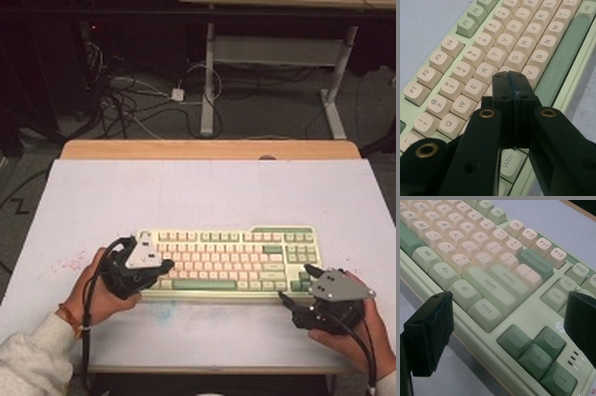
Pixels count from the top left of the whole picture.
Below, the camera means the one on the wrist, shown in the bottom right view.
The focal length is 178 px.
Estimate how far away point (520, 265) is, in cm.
16.3
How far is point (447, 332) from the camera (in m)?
0.09
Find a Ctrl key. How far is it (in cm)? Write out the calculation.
Pixel: (486, 312)
Edge pixels: (475, 304), (496, 325)
Span in pixels = sqrt((496 - 475)**2 + (325 - 304)**2) = 30 px
True span ~ 2.2 cm
Distance = focal length * true span / span in pixels = 178 * 2.2 / 30 = 13.1 cm
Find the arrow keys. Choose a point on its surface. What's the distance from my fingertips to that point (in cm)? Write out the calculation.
Where the fingertips would meet: pixel (509, 308), depth ~ 11.2 cm
Arrow keys: pixel (536, 348), depth ~ 11.9 cm
Forward = object depth - fingertip depth = 11.9 - 11.2 = 0.7 cm
Right of the fingertips ~ 1.9 cm
Down from the fingertips ~ 2.8 cm
Straight-line distance = sqrt(forward**2 + right**2 + down**2) = sqrt(0.7**2 + 1.9**2 + 2.8**2) = 3.5 cm
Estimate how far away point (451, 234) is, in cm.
16.9
